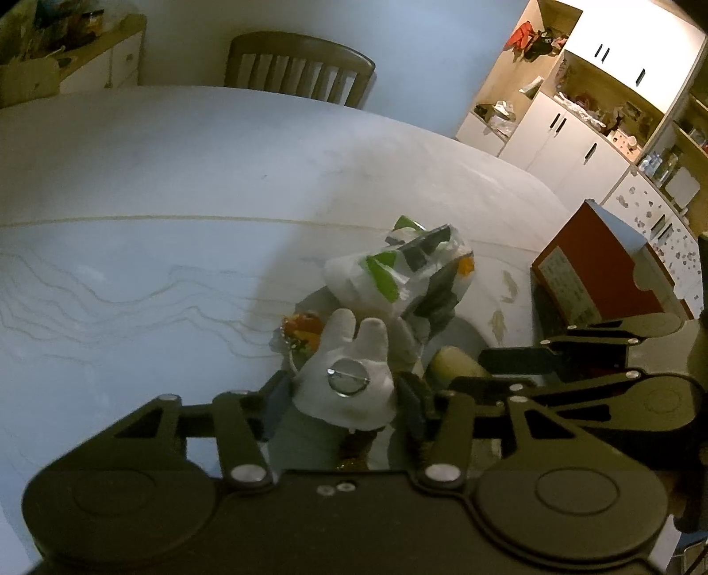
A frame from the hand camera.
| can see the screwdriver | N |
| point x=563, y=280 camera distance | 309 mm |
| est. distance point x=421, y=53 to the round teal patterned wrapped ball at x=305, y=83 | round teal patterned wrapped ball not visible |
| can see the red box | Y |
